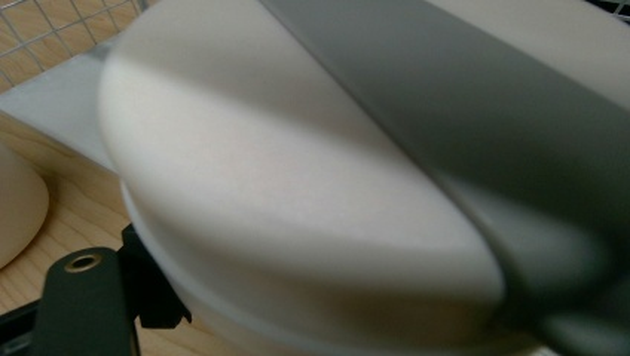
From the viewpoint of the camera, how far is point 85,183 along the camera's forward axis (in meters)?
0.21

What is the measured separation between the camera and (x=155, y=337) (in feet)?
0.47

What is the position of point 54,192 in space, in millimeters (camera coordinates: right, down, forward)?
(-165, 9, 203)

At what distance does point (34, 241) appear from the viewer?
0.18m

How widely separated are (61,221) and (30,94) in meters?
0.13

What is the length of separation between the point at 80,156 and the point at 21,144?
0.05 metres

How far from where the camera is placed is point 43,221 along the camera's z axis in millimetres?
186

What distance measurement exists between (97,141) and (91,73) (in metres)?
0.09

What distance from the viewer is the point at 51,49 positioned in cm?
31.7

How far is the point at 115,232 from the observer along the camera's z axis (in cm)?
18.3

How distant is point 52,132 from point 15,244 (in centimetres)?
8.4

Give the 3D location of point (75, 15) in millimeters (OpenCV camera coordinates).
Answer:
(-270, -183, 362)

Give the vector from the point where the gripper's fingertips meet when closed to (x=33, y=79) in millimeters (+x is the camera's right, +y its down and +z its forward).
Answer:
(-235, -86, 145)

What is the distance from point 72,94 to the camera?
0.798 ft

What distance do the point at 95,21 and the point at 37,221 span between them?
0.911ft

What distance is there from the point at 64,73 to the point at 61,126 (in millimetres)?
73

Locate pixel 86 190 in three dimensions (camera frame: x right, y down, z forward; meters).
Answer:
(-0.144, 0.008, 0.203)

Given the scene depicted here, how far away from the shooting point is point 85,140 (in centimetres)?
21.0

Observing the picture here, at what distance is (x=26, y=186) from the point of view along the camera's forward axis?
174 millimetres
